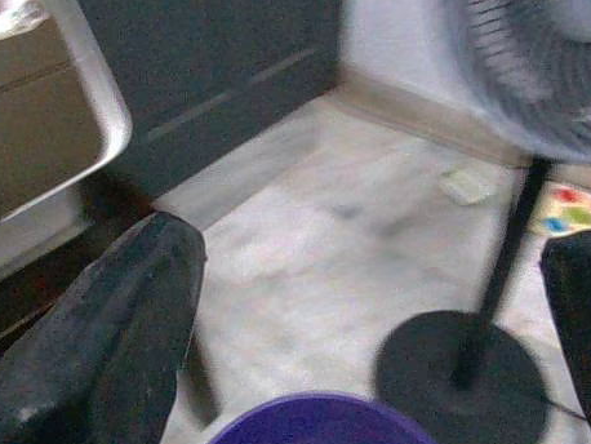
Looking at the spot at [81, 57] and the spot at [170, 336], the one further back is the spot at [81, 57].
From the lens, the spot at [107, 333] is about 2.6 inches away.
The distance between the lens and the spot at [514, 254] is 24.1 inches.
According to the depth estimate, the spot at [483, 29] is 15.7 inches from the camera.
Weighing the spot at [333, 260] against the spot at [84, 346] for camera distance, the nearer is the spot at [84, 346].
